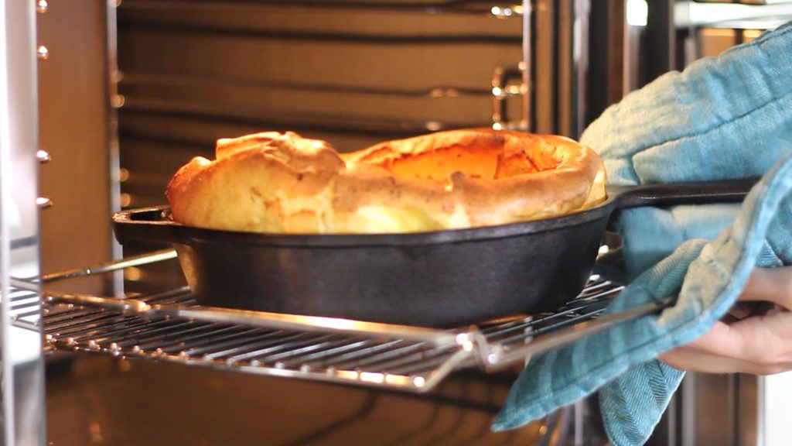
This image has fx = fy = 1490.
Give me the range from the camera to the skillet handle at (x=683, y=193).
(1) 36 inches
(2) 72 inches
1
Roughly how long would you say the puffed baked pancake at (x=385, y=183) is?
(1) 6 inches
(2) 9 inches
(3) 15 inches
2
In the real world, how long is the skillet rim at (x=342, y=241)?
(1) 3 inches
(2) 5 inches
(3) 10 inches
3
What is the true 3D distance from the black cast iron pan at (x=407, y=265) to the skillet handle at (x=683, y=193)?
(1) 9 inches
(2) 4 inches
1
